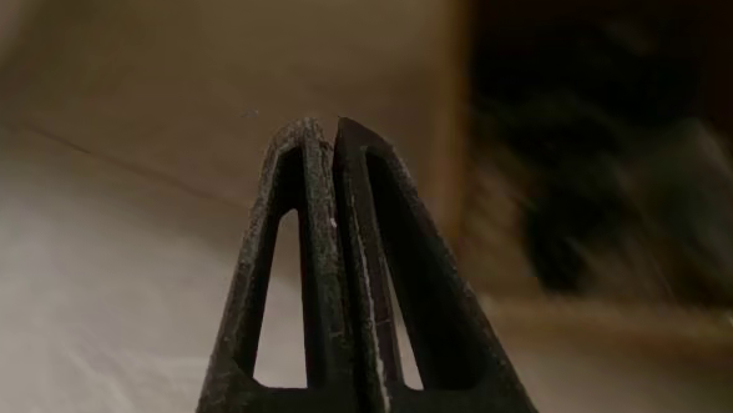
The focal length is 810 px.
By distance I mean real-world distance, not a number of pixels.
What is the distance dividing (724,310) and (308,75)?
28.51 inches

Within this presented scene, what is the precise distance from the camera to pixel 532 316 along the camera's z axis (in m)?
1.219

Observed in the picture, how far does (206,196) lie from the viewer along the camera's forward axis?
4.220 ft

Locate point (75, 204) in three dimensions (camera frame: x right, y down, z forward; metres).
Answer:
(-0.471, -0.006, 1.264)

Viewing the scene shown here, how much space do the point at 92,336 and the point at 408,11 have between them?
789 mm

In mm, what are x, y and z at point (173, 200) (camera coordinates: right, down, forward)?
(-311, -12, 1278)

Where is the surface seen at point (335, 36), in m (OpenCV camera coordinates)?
(-0.058, -0.306, 1.443)

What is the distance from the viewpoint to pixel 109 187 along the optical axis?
4.205 feet

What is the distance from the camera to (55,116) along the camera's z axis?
52.49 inches

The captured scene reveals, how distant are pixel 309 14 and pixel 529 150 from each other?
18.08 inches

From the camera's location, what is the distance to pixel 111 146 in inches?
51.78

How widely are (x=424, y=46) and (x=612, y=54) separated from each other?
1.015 feet

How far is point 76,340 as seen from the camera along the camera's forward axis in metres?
1.166

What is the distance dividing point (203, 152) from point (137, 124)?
0.129 meters

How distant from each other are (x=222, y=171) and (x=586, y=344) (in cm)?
61.2

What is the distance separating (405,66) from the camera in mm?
1422

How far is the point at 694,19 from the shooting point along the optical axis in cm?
132.8

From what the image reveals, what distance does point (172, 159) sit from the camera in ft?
4.299
